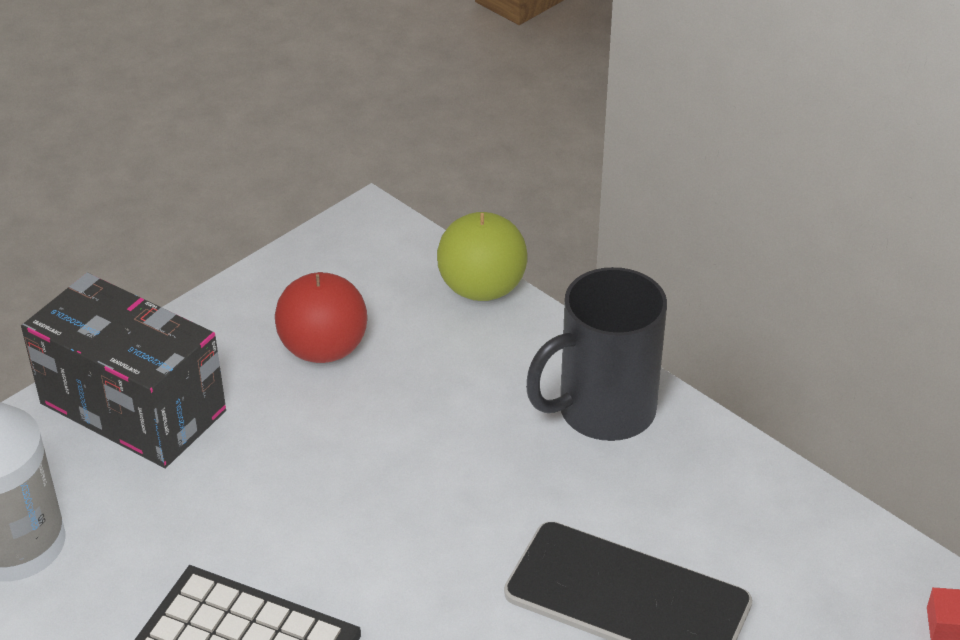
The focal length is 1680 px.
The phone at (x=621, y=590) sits 112.8 cm from the camera.
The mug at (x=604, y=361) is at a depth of 118.8 cm.
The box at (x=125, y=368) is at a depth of 118.0 cm.
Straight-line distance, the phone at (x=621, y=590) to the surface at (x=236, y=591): 25.7 cm.
